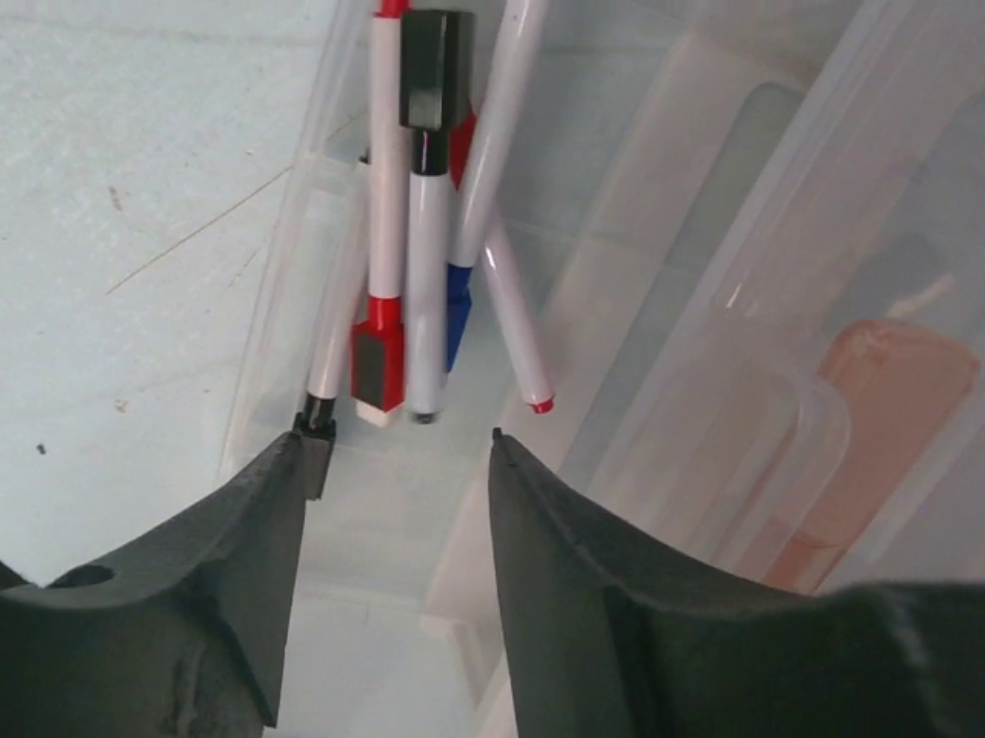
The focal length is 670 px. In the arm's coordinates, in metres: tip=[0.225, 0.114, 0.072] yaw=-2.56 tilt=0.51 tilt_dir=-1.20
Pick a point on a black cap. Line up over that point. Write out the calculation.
Black cap: at (437, 29)
Going straight down, the gripper lands at: (381, 377)
Gap right in the picture ~ 0.010 m
Gap up in the picture ~ 0.086 m
Picture right, in the arm's axes = (cos(yaw), sin(yaw)) = (cos(-2.56), sin(-2.56)) = (-0.836, -0.549)
Picture up, in the arm's axes = (-sin(yaw), cos(yaw)) = (0.549, -0.836)
Move = gap right * picture right + gap up * picture up = 0.010 * (-0.836, -0.549) + 0.086 * (0.549, -0.836) = (0.039, -0.077) m
Target = tip + move = (0.225, 0.114) + (0.039, -0.077) = (0.264, 0.037) m
Length of the move = sqrt(0.039**2 + (-0.077)**2) = 0.086 m
Already lined up (within 0.02 m)? 0.086 >= 0.02, so no
